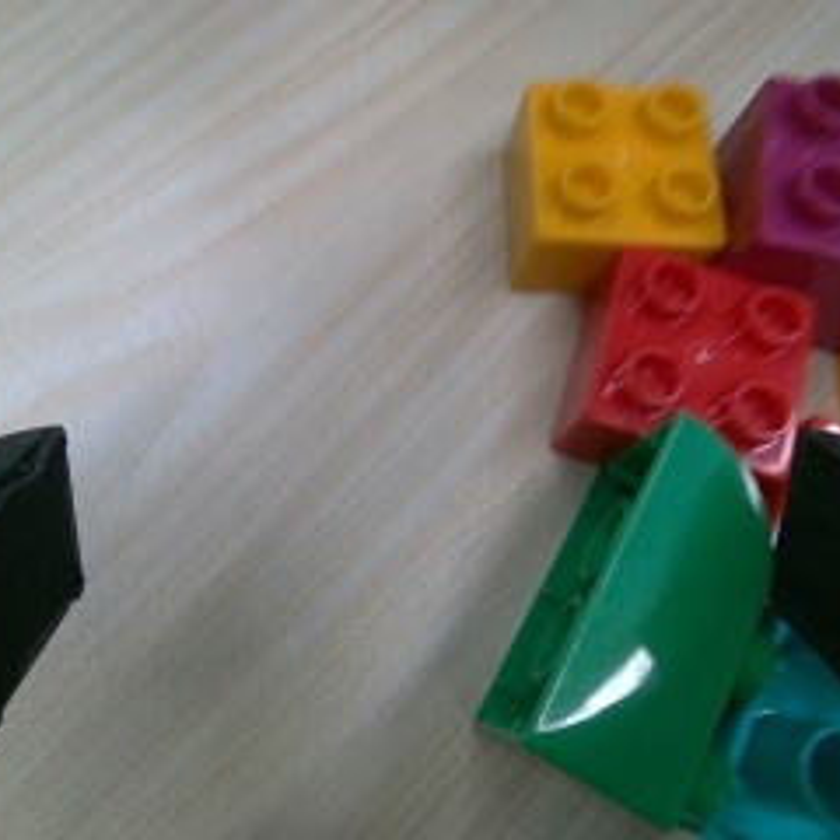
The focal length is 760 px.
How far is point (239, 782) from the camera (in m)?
0.115
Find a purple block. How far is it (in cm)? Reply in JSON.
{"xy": [803, 162], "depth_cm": 11.7}
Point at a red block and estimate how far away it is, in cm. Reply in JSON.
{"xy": [694, 337], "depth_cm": 11.8}
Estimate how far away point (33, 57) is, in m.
0.154
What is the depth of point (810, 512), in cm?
8.3
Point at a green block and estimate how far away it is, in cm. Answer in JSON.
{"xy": [638, 656], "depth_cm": 9.3}
